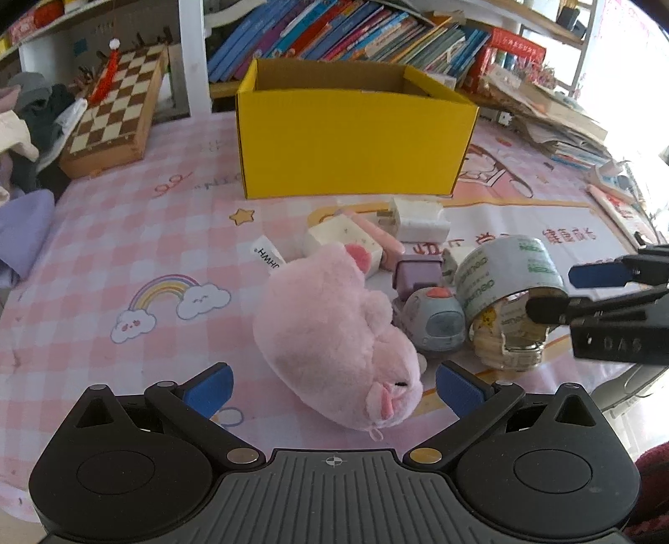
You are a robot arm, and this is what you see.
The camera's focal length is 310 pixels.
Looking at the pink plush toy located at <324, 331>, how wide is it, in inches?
The pink plush toy located at <324, 331>: about 2.6 inches.
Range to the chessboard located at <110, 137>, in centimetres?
Looks like 32.6 centimetres.
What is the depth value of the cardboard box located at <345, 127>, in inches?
Depth: 10.4 inches.
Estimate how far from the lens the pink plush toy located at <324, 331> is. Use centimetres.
14.6 centimetres, roughly.
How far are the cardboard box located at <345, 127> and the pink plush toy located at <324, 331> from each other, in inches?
8.2 inches
